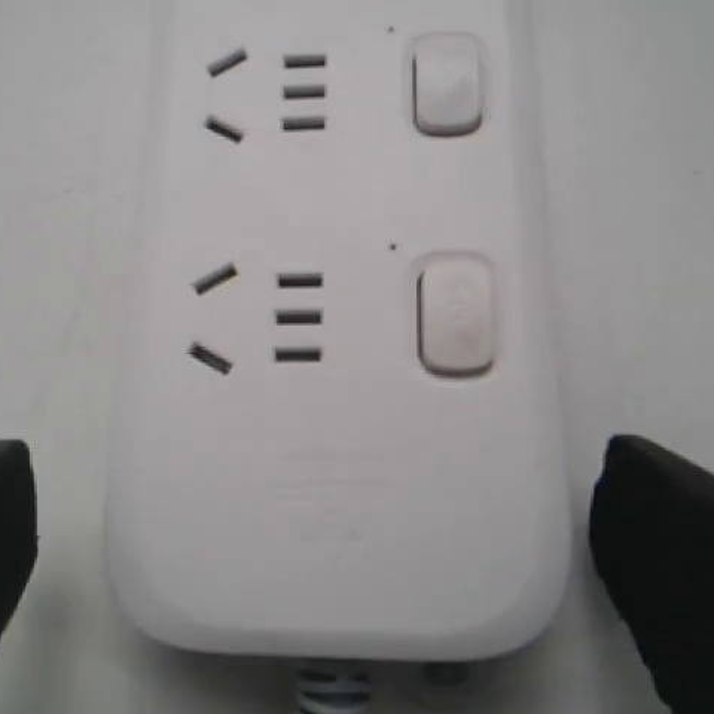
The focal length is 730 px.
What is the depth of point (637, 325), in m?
0.143
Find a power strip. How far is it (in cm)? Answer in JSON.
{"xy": [336, 472], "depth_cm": 11.1}
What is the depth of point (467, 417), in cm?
11.2
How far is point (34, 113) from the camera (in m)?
0.167
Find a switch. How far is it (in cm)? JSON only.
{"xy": [446, 63], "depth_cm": 13.0}
